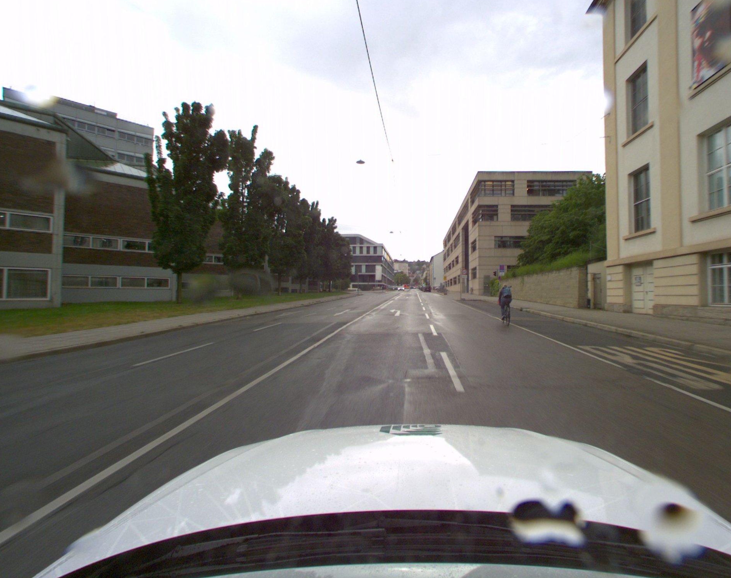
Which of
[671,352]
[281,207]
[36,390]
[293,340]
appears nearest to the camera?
[36,390]

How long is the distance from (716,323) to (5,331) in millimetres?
23017

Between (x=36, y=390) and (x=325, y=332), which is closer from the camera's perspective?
(x=36, y=390)

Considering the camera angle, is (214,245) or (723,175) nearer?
(723,175)

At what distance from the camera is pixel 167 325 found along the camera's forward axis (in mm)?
15787

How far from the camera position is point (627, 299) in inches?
682

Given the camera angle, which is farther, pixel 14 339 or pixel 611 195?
pixel 611 195

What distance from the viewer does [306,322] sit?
16.5 meters

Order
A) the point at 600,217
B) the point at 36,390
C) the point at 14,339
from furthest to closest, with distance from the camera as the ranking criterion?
1. the point at 600,217
2. the point at 14,339
3. the point at 36,390

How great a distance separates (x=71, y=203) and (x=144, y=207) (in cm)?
429

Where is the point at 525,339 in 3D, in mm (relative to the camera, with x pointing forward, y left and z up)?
(9989, -4485, -1390)

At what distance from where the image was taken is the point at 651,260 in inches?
621

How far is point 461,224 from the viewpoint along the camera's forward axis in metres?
71.7

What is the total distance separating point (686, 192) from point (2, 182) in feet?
105

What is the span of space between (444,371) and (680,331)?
905cm

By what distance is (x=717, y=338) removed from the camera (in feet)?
29.1

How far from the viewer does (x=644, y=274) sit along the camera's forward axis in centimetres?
1633

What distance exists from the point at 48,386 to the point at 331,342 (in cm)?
558

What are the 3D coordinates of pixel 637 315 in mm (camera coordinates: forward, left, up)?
(15283, -12037, -1167)

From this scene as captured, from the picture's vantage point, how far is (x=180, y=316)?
19.2 metres

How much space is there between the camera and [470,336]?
10719 mm

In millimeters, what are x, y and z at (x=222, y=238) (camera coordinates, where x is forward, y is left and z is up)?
(37194, 13307, 4770)

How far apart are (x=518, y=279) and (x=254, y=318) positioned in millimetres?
25108
